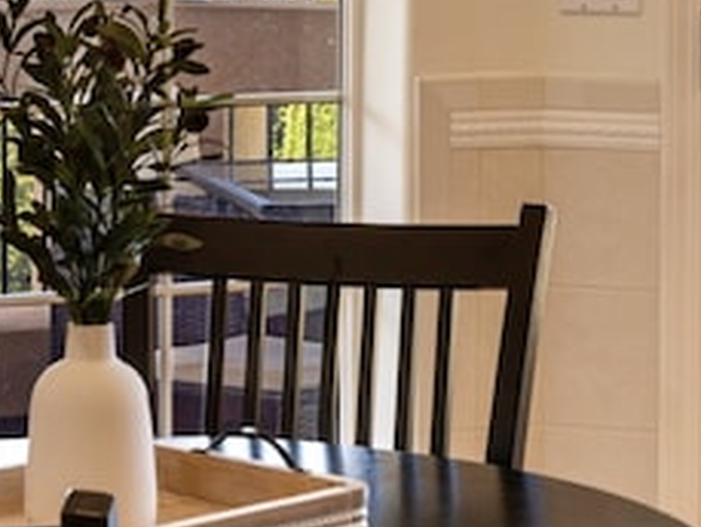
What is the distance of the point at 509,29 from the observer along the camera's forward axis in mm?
3595

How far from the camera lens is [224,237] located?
2674 mm

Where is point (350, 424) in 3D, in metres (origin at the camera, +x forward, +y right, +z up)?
(3.82, 0.00, -0.27)

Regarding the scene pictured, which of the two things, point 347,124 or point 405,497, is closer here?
point 405,497

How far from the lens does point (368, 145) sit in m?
3.64

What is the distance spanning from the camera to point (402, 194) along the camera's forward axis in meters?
3.55

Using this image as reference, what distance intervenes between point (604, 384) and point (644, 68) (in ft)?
1.64

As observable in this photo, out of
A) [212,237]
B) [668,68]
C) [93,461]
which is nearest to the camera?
[93,461]

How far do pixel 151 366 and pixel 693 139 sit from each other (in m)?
0.91

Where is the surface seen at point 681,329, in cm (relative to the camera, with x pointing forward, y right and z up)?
(352, 51, -10)

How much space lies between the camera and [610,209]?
11.6ft

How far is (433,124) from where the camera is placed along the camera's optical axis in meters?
3.54

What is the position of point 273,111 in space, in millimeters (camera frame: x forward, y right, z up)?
(3629, -124, 246)

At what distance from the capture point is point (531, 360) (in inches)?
102

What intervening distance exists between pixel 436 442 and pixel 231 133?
111 centimetres

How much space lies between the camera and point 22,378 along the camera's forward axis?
3471mm

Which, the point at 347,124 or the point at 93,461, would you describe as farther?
the point at 347,124

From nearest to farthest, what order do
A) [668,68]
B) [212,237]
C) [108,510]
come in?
1. [108,510]
2. [212,237]
3. [668,68]

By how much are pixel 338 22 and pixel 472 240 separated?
3.76 ft

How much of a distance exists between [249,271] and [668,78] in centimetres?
108

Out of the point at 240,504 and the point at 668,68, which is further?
the point at 668,68

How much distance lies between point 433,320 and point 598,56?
491 millimetres

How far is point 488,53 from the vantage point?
3583mm
